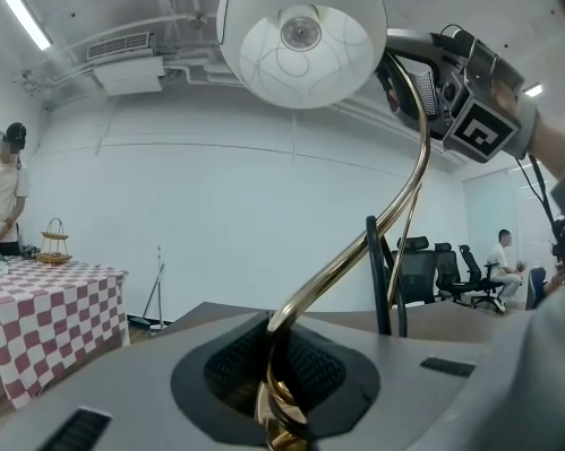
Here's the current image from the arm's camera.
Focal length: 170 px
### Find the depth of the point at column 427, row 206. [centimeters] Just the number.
258.5

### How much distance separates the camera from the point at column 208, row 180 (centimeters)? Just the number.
175.2

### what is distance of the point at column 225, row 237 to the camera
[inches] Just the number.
69.2

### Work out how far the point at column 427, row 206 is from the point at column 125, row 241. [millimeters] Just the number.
4538

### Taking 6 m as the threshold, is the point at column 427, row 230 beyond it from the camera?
no

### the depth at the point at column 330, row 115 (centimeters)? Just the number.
220.6

